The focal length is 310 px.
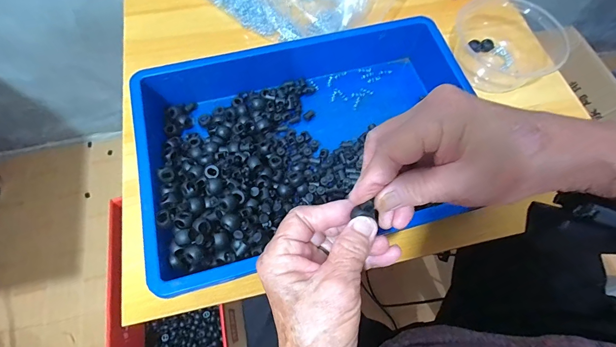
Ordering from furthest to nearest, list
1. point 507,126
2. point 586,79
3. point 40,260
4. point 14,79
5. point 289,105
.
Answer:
point 586,79, point 40,260, point 14,79, point 289,105, point 507,126

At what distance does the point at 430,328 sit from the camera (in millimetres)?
390

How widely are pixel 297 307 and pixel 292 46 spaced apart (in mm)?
306

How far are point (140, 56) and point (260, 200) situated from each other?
0.29 m

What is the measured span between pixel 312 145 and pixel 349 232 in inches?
6.56

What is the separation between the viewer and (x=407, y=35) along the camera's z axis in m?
0.40

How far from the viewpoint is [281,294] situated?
0.20 m

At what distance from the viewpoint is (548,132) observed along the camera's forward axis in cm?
17.3

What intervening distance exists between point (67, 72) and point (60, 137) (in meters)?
0.27

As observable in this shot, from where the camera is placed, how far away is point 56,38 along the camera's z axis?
25.46 inches

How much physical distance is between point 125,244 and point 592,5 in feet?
4.60

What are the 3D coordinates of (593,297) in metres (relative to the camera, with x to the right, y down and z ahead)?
(0.335, 0.146, 0.359)

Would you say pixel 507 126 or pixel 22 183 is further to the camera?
pixel 22 183

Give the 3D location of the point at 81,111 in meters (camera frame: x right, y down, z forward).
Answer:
(-0.617, -0.169, 0.854)

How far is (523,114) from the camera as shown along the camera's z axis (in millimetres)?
177

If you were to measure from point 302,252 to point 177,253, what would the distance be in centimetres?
12.6

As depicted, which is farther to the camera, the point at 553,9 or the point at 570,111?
the point at 553,9

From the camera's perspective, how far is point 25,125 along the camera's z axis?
32.95 inches

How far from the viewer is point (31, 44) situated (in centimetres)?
63.9

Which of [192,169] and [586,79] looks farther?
[586,79]

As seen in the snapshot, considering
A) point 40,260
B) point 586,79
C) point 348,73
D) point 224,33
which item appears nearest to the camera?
point 348,73

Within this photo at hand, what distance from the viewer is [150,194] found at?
0.29 metres

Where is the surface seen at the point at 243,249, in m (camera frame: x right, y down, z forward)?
(-0.059, 0.069, 0.280)
